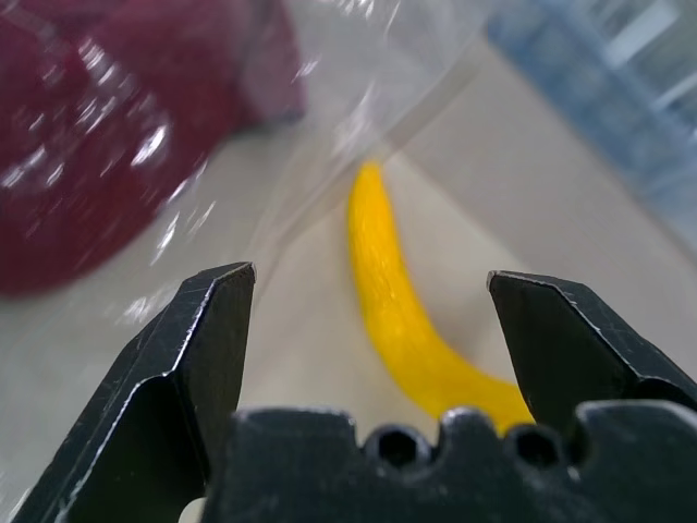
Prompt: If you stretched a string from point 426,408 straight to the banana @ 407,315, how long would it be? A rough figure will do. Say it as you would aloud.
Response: Four centimetres

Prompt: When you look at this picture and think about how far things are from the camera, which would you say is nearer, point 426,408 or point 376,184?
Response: Point 426,408

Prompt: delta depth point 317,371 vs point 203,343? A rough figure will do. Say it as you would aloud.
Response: Twelve centimetres

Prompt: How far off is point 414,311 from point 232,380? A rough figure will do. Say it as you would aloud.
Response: Twelve centimetres

